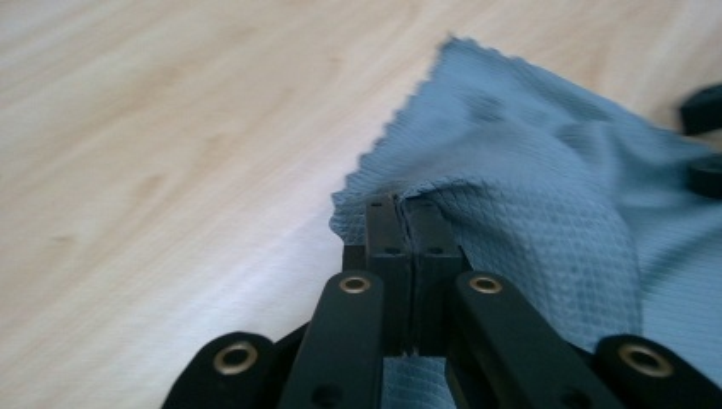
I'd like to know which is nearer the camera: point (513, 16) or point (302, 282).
point (302, 282)
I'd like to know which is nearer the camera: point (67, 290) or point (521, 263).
point (521, 263)
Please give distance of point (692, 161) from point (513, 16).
12.4 centimeters
